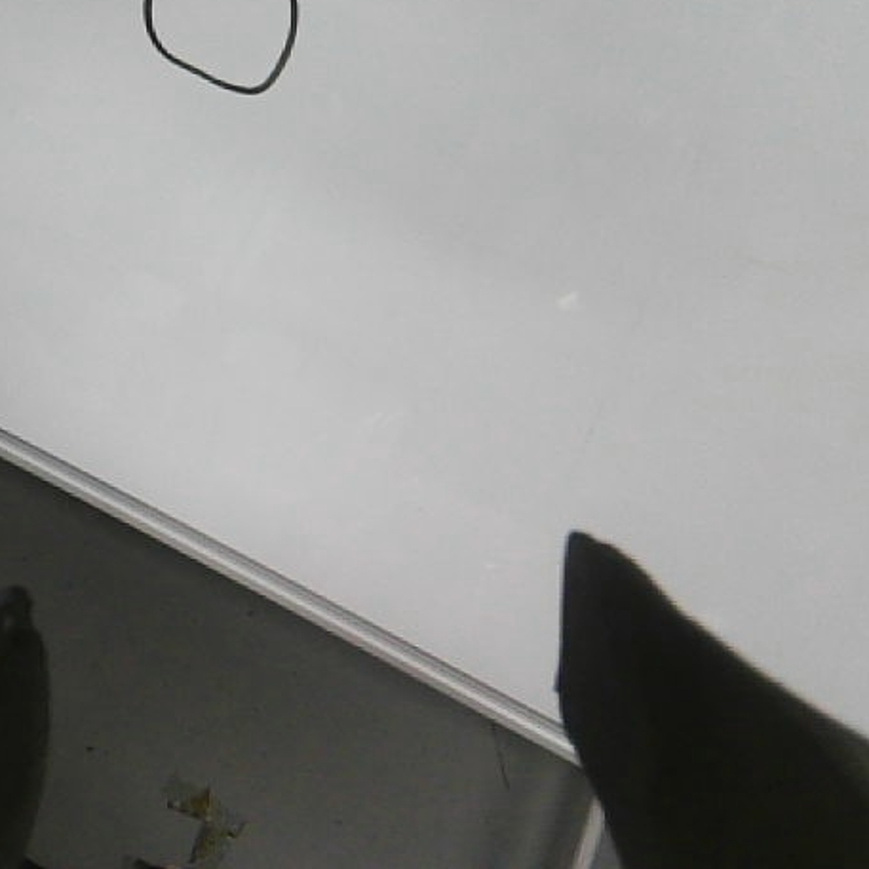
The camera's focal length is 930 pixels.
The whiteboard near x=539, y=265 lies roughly 263 mm from the fingertips.
